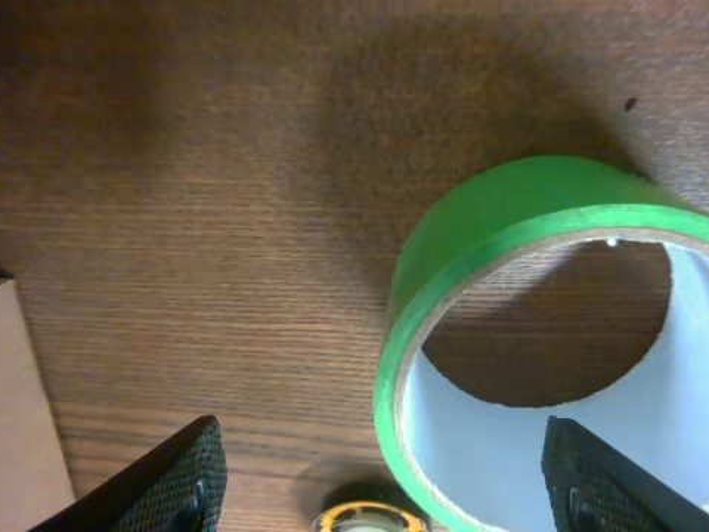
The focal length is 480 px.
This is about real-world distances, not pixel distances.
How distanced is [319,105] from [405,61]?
0.99 inches

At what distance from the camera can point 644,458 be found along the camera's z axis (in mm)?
121

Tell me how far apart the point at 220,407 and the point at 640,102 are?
0.527 feet

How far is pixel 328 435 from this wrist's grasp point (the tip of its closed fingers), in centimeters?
8.2

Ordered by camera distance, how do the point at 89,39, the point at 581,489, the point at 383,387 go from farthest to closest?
the point at 89,39 → the point at 383,387 → the point at 581,489

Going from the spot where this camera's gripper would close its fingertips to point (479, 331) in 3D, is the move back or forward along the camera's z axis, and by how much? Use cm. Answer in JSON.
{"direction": "forward", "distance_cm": 5.2}

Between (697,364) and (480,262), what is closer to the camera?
(480,262)

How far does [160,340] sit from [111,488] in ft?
0.339

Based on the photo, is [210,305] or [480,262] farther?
[210,305]

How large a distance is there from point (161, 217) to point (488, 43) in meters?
0.104

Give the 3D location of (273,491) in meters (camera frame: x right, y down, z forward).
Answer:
(-0.030, 0.086, 0.185)

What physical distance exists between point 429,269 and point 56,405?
0.530 ft

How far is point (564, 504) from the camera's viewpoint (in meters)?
0.082

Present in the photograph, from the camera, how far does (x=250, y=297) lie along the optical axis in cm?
15.4

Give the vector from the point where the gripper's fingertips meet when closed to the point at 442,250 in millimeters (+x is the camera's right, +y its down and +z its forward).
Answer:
(11, -38, 1)

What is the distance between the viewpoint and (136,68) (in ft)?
0.432

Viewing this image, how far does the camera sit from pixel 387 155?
130 mm

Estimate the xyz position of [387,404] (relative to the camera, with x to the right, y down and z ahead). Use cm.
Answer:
(0.7, 2.9, 10.0)

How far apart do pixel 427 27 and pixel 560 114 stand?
4.0cm

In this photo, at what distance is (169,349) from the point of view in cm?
16.6

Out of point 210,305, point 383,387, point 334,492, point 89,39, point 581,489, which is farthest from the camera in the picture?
point 334,492

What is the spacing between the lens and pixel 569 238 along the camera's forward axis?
0.082 metres

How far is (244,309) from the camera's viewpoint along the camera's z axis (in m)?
0.156

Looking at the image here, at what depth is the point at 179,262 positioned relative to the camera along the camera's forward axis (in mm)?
153

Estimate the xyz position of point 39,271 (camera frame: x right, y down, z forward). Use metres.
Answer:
(-0.102, 0.002, 0.161)

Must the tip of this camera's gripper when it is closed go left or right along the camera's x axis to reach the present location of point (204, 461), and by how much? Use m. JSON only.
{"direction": "left", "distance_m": 0.033}
